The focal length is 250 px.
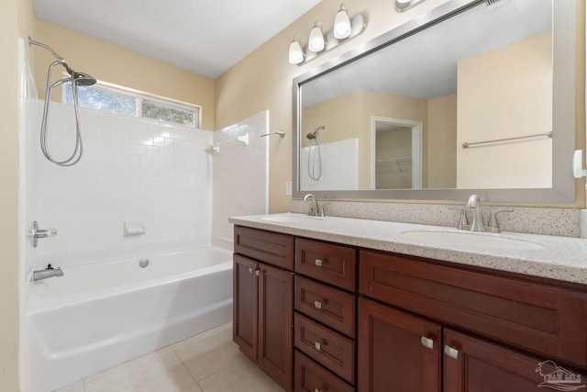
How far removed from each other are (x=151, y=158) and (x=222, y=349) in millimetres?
1980

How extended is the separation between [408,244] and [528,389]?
43 centimetres

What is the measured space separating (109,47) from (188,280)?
2.31 m

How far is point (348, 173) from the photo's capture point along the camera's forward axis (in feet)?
5.73

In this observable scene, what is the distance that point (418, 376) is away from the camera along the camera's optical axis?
0.81 m

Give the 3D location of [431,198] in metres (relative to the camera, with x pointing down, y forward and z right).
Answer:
(0.01, 1.32, 0.71)

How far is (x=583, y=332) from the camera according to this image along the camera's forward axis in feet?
1.80

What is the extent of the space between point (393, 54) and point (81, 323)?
2465mm

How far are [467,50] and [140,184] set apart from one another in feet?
9.27

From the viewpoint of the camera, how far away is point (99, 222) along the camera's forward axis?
2.37m

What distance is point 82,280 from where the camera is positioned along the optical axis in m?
2.17

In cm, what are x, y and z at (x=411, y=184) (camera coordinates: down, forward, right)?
(-6, 141, 65)

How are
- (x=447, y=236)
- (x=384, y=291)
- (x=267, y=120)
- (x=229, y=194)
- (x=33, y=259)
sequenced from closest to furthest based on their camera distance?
1. (x=384, y=291)
2. (x=447, y=236)
3. (x=33, y=259)
4. (x=267, y=120)
5. (x=229, y=194)

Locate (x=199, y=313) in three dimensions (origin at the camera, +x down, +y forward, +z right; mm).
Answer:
(918, 1987, -735)

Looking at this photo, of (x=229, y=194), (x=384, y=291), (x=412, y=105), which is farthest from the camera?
(x=229, y=194)

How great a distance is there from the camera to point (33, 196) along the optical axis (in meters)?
1.79

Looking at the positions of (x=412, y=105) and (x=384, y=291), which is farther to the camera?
(x=412, y=105)

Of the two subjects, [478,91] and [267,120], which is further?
[267,120]

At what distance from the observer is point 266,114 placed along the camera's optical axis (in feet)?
7.70

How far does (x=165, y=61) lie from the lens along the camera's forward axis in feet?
8.90

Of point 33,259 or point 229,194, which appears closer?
point 33,259

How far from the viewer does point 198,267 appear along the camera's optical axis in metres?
2.84

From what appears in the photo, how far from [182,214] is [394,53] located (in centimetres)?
255
